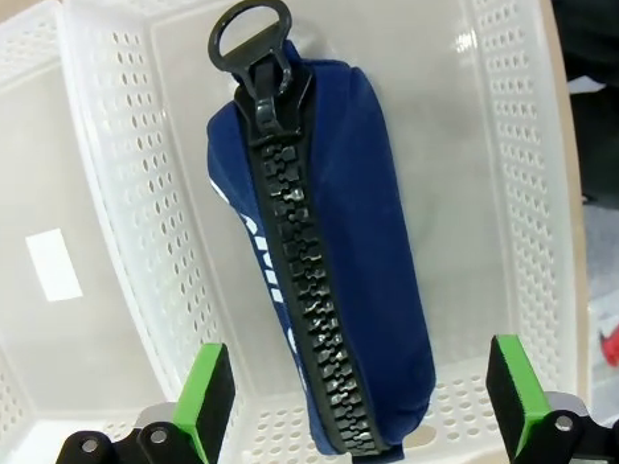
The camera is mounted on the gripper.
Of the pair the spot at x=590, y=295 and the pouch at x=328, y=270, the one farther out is the spot at x=590, y=295.
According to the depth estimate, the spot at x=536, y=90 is 18.8 cm from the camera.
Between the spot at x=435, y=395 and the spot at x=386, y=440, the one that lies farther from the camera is the spot at x=435, y=395.
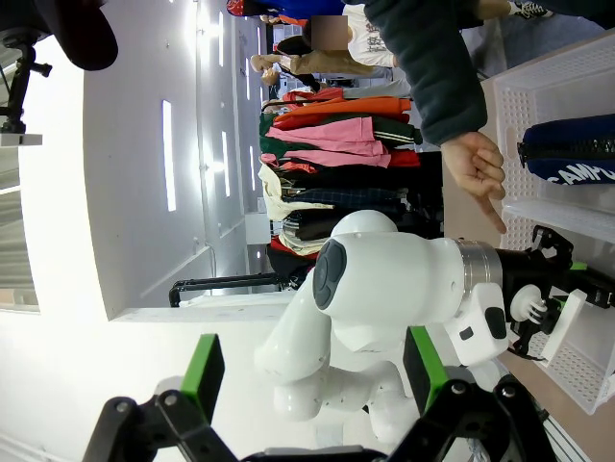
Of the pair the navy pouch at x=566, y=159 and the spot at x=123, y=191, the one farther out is the spot at x=123, y=191.
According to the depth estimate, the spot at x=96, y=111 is 180.9 cm from the camera.
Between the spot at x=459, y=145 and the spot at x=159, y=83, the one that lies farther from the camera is the spot at x=159, y=83.
